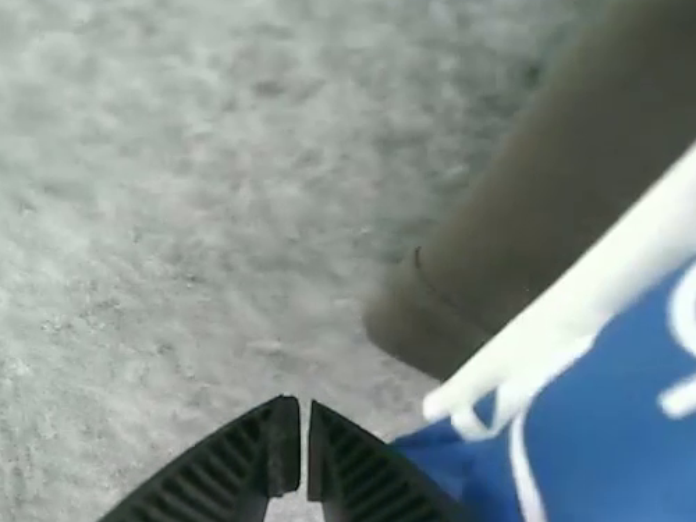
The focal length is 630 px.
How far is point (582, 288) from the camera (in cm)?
9.3
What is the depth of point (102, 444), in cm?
18.1
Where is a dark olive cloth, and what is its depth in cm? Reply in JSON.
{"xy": [578, 188], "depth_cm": 9.0}
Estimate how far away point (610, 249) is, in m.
0.09
